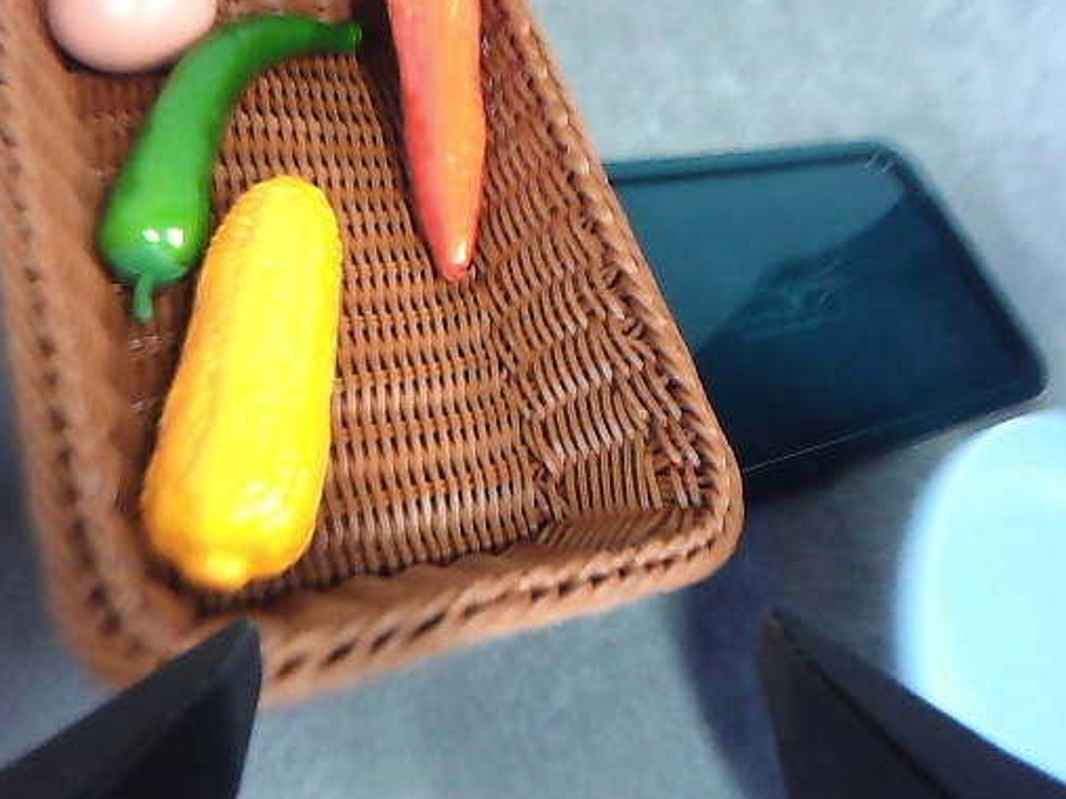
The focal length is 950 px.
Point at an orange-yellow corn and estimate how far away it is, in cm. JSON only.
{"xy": [247, 377], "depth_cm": 26.1}
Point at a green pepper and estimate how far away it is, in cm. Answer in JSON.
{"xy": [183, 148], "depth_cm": 30.7}
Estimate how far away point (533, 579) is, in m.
0.26
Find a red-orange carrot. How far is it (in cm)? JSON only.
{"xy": [434, 72], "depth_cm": 35.2}
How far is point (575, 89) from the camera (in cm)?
46.2
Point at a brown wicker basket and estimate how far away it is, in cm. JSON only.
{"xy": [533, 572], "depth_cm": 25.7}
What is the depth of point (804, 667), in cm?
10.4
